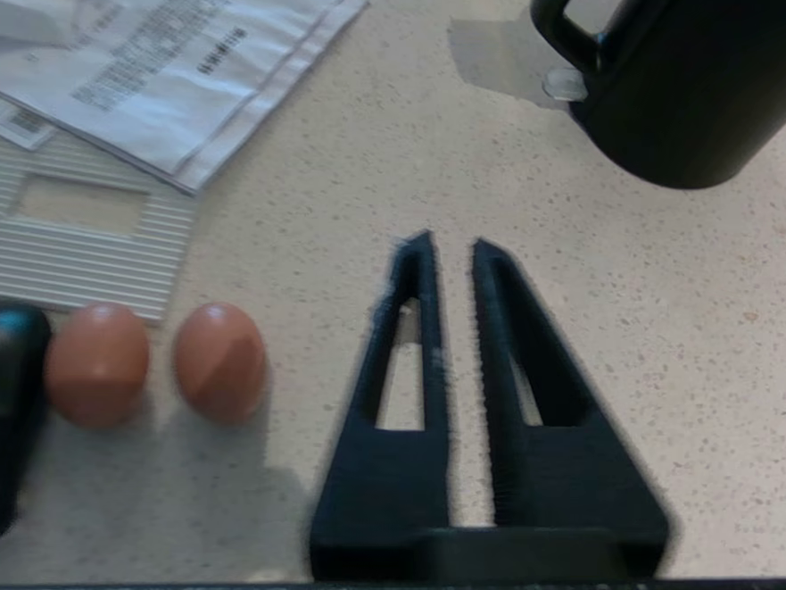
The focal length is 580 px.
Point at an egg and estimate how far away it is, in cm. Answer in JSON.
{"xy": [99, 345], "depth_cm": 26.4}
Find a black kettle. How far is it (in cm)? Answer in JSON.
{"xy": [741, 21], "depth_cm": 29.4}
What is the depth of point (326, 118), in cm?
38.6
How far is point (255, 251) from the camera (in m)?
0.337
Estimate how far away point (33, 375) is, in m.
0.271
